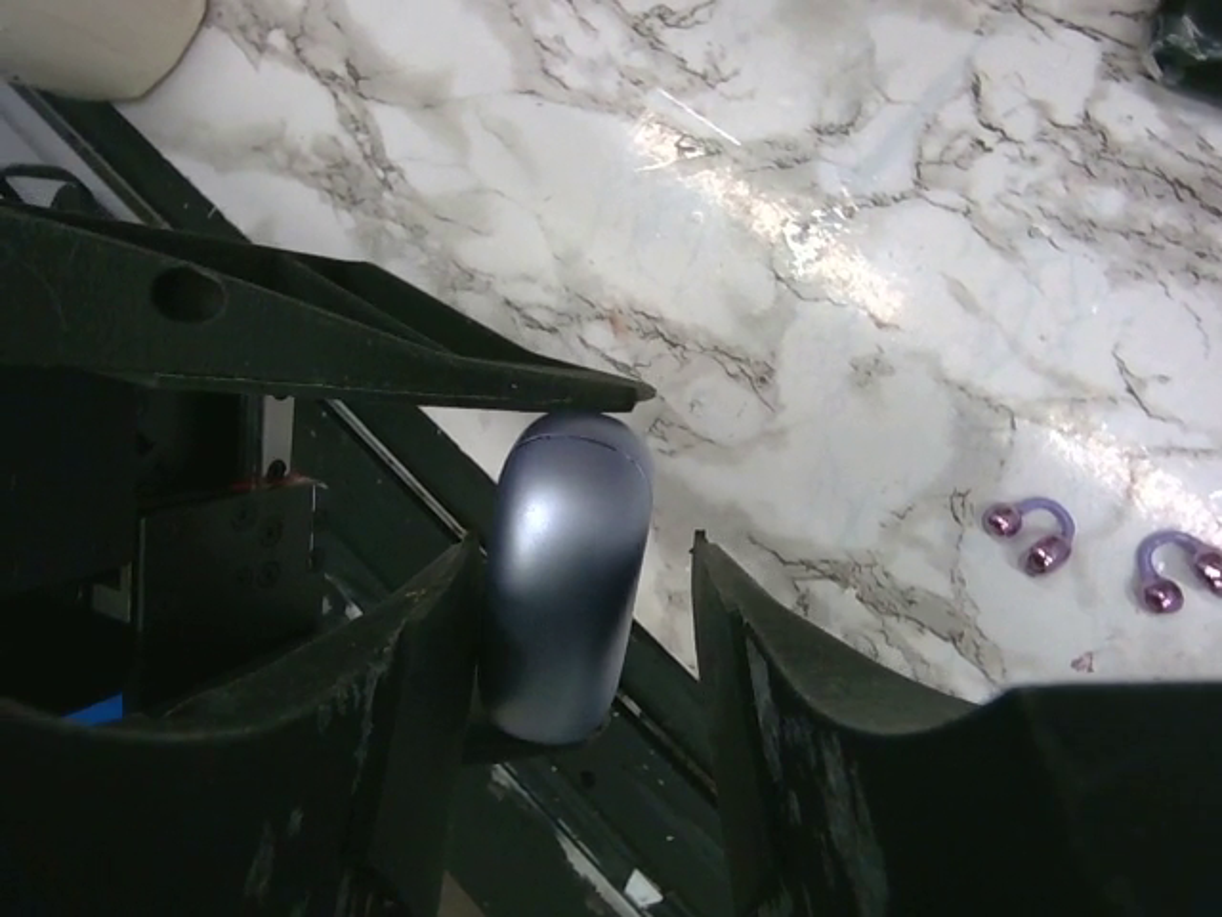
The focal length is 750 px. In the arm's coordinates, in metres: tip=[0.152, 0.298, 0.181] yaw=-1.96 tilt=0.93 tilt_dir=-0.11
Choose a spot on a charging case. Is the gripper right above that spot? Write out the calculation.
Charging case: pixel (564, 612)
Going straight down, the gripper lands at: (585, 561)
Gap right in the image ≈ 0.006 m (measured in the arm's xy plane; from this camera angle, the point appears left of the landing spot)
Gap up in the image ≈ -0.005 m
Image right, in the arm's axes = (cos(yaw), sin(yaw)) = (cos(-1.96), sin(-1.96)) = (-0.379, -0.925)
Image up, in the arm's axes = (-sin(yaw), cos(yaw)) = (0.925, -0.379)
Move = gap right × image right + gap up × image up = 0.006 × (-0.379, -0.925) + (-0.005) × (0.925, -0.379) = (-0.007, -0.004) m
New position = tip + move = (0.152, 0.298) + (-0.007, -0.004) = (0.145, 0.294) m
Distance to move = √((-0.007)² + (-0.004)²) = 0.008 m
Lined up (within 0.02 m)? 0.008 < 0.02, so yes
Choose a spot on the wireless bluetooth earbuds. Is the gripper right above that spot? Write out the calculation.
Wireless bluetooth earbuds: pixel (1041, 558)
Going straight down, the gripper lands at: (585, 561)
Gap right in the image ≈ 0.107 m
Gap up in the image ≈ -0.013 m
Image right, in the arm's axes = (cos(yaw), sin(yaw)) = (cos(-1.96), sin(-1.96)) = (-0.379, -0.925)
Image up, in the arm's axes = (-sin(yaw), cos(yaw)) = (0.925, -0.379)
Move = gap right × image right + gap up × image up = 0.107 × (-0.379, -0.925) + (-0.013) × (0.925, -0.379) = (-0.053, -0.094) m
New position = tip + move = (0.152, 0.298) + (-0.053, -0.094) = (0.099, 0.204) m
Distance to move = √((-0.053)² + (-0.094)²) = 0.108 m
Lined up (within 0.02 m)? 0.108 ≥ 0.02, so no
